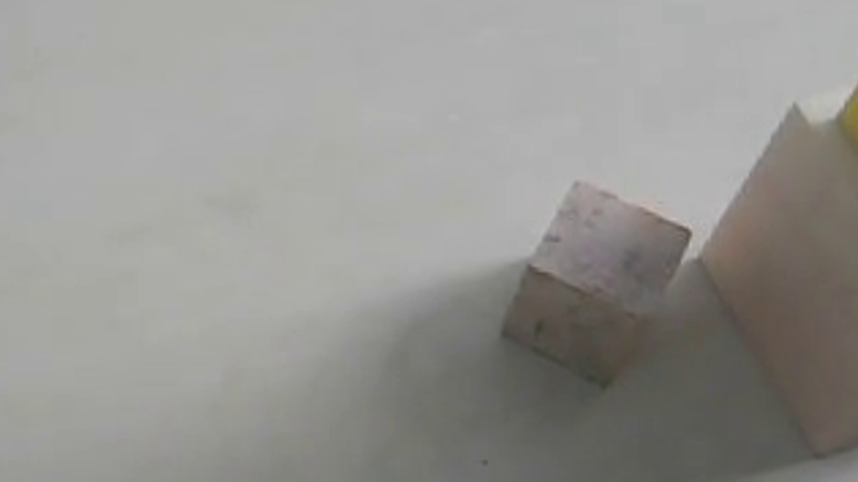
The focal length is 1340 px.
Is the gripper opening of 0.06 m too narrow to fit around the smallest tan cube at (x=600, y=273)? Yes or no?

no

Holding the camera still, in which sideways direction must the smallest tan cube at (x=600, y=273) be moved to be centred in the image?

left

